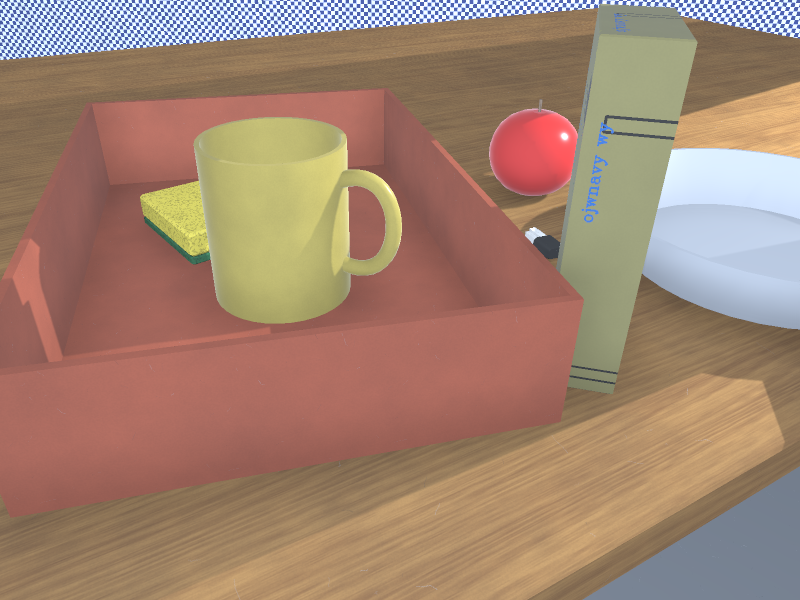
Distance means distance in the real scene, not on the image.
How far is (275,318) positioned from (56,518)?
0.17 metres

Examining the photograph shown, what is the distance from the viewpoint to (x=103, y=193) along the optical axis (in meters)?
0.56

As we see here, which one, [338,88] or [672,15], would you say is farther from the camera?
[338,88]

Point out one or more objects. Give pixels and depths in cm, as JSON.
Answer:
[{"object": "box", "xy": [620, 174], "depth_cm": 30.3}]

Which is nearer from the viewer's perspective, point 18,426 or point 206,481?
point 18,426

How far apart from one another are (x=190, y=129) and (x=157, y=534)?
1.322 ft

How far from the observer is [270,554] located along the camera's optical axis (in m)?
0.28

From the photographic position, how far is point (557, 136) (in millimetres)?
552

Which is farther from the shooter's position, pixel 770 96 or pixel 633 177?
pixel 770 96

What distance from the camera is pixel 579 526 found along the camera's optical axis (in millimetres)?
290

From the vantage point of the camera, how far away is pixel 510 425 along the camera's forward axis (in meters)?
0.34

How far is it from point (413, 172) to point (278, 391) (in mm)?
304

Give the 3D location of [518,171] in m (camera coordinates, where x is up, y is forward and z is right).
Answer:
(0.108, 0.562, 0.100)

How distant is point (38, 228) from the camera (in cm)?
36.5

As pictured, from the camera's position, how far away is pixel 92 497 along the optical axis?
294 mm

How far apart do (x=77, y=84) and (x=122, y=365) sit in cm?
77.3

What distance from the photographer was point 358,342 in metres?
0.29

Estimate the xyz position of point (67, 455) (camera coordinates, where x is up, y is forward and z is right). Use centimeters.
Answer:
(-6.5, 27.9, -13.9)
